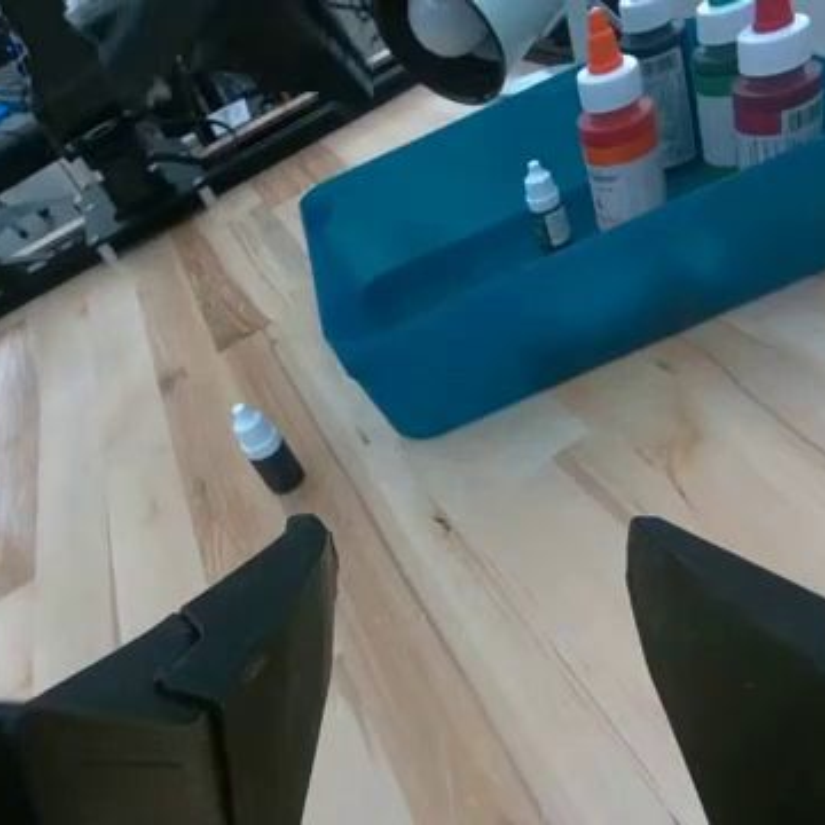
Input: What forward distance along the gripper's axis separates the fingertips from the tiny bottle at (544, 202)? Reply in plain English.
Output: In the gripper's forward direction, the gap from the tips to the tiny bottle at (544, 202) measures 32.6 cm.
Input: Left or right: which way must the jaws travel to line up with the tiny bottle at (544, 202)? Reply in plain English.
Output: The lateral correction needed for the tiny bottle at (544, 202) is to the right.
